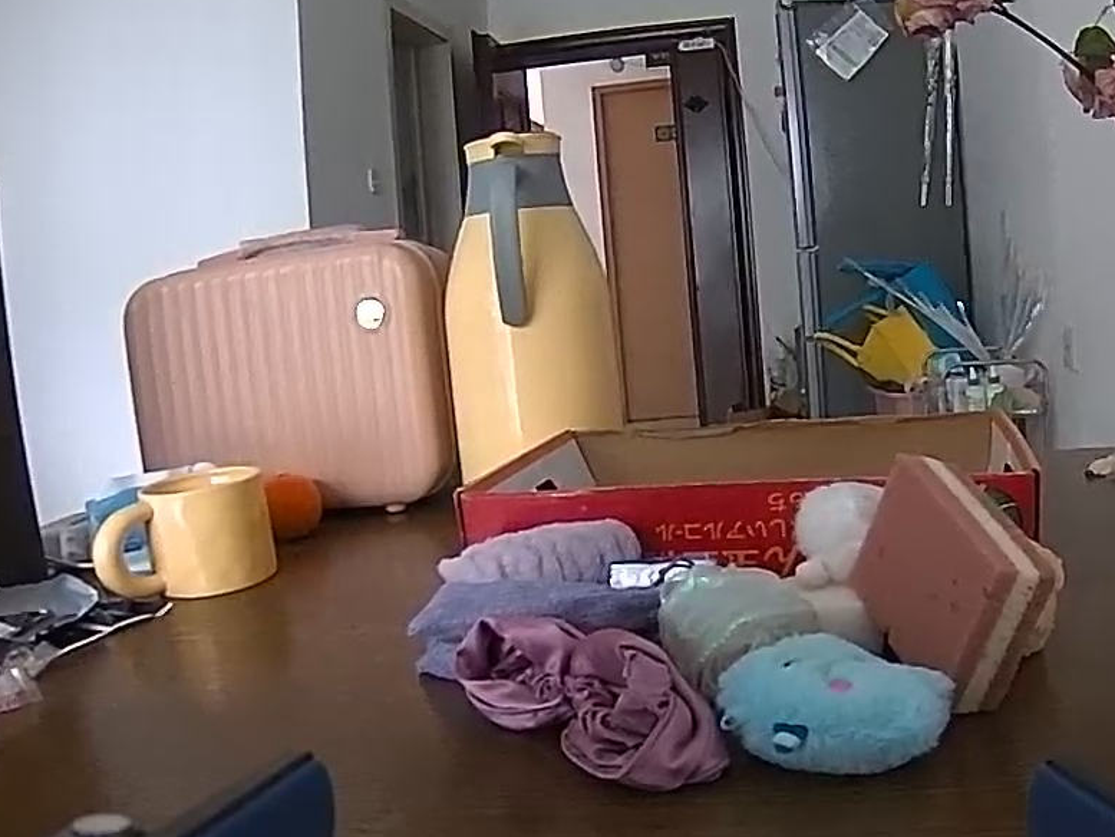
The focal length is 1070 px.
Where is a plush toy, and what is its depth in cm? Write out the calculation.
Location: (812, 702)
Endpoints: (726, 672), (933, 746)
Apparent size = √((933 - 726)² + (746 - 672)²) = 220 px
Physical size ≈ 8.3 cm
Distance from the camera = focal length · physical size / apparent size = 1070 · 8.3 / 220 = 40.4 cm
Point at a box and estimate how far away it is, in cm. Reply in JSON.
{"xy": [709, 488], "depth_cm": 57.1}
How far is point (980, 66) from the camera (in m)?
2.752
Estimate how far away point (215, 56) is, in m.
2.816
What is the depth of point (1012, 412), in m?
2.277
